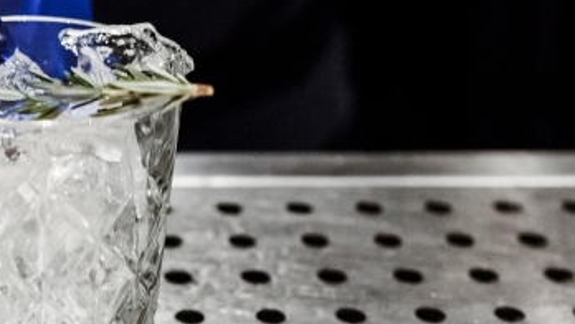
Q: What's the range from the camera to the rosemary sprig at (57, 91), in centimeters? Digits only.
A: 54.1
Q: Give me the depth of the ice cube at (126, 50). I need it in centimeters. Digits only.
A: 57.3
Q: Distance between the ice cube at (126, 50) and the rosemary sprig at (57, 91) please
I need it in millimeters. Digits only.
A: 39
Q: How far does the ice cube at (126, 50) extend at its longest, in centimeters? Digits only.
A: 3.8
